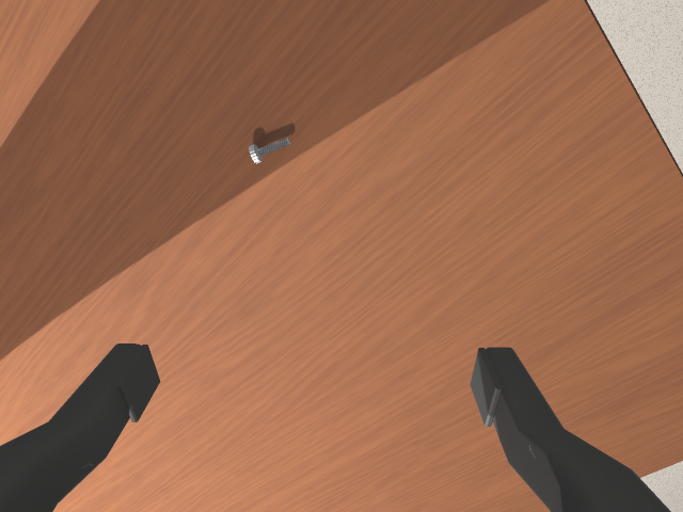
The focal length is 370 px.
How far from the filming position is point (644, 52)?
1.041 metres

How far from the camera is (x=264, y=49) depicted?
8.85 inches

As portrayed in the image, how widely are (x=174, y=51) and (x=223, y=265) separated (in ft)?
0.489

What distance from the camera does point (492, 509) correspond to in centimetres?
45.2

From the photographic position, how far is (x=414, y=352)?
33.6cm

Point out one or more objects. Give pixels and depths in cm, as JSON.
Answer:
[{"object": "bolt", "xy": [266, 149], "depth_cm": 24.5}]

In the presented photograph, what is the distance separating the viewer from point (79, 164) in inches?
10.27

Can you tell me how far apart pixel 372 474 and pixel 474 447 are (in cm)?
11.7

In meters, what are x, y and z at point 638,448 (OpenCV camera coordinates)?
(0.312, 0.202, 0.393)

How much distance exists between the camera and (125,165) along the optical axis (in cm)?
26.1

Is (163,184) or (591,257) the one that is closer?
(163,184)

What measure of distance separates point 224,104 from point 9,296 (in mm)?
256

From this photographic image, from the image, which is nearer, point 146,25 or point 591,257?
point 146,25

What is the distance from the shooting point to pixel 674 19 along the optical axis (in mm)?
1003

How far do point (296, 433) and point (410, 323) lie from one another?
0.597ft

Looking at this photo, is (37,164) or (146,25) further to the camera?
(37,164)

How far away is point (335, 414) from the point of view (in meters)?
0.378

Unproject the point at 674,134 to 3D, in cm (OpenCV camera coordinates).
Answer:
(101.9, -37.0, 114.3)
